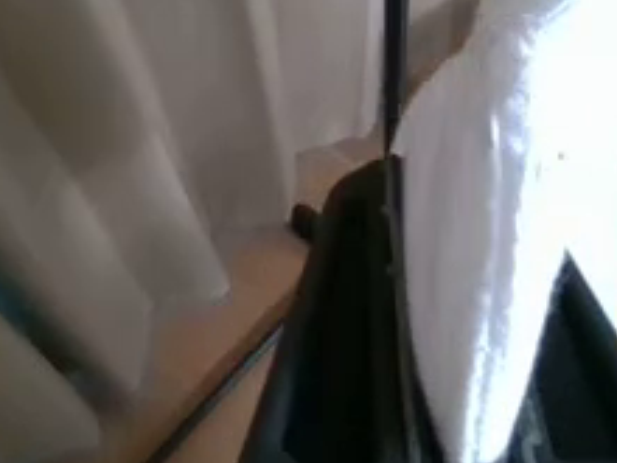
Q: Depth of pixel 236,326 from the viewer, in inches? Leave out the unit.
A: 56.4
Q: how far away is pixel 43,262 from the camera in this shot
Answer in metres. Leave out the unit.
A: 0.989
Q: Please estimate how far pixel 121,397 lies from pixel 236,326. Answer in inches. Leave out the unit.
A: 8.0
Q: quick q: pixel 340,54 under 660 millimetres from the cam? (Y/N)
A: N
